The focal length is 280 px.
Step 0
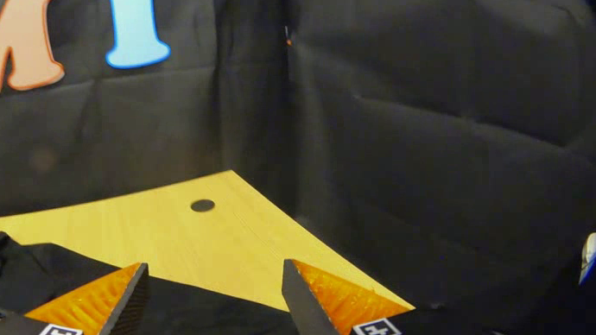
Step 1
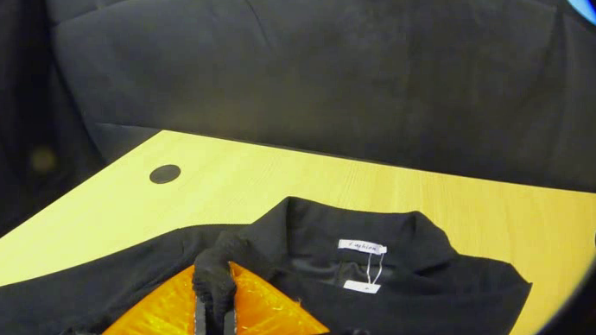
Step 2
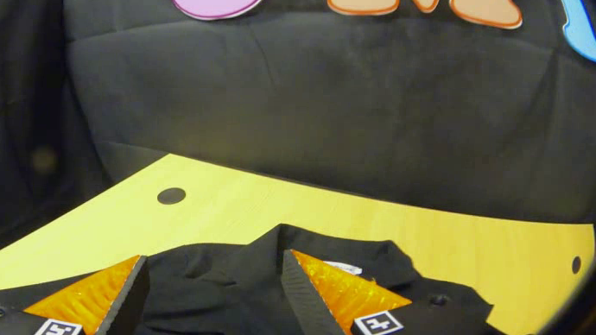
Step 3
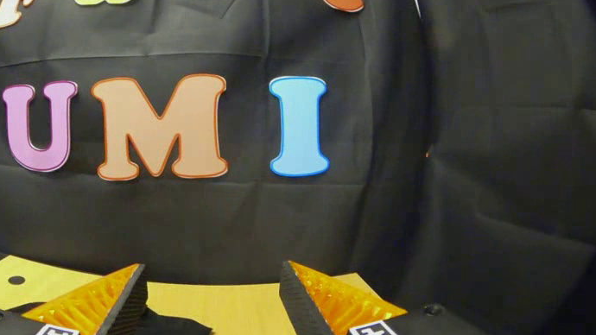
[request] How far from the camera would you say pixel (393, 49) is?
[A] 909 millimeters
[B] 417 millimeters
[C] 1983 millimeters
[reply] [A] 909 millimeters
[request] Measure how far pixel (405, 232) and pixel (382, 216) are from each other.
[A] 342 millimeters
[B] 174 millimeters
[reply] [B] 174 millimeters
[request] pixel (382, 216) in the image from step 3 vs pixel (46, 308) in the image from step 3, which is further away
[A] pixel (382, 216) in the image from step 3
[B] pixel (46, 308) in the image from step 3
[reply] [A] pixel (382, 216) in the image from step 3
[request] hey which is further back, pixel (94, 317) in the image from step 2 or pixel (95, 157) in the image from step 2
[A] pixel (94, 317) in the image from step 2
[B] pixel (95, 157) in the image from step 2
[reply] [B] pixel (95, 157) in the image from step 2
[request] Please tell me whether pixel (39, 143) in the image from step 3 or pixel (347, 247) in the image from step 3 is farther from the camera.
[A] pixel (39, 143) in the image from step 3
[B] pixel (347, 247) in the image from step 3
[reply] [B] pixel (347, 247) in the image from step 3
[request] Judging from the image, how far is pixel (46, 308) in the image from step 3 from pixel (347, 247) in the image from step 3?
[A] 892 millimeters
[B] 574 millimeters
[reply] [A] 892 millimeters
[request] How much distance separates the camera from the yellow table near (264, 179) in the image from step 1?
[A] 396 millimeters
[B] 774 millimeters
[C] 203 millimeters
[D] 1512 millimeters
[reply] [A] 396 millimeters
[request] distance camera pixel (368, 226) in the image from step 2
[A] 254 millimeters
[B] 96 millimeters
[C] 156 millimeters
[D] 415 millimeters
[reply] [D] 415 millimeters
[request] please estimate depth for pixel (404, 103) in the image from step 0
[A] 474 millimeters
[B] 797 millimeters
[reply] [B] 797 millimeters
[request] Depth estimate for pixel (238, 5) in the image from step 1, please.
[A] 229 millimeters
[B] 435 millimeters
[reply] [B] 435 millimeters
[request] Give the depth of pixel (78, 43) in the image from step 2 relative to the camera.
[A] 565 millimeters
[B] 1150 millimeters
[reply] [A] 565 millimeters
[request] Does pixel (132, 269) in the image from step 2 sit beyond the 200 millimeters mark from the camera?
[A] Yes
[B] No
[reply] [B] No
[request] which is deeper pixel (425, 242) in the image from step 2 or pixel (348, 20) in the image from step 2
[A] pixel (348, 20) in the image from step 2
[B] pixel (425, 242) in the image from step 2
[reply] [A] pixel (348, 20) in the image from step 2
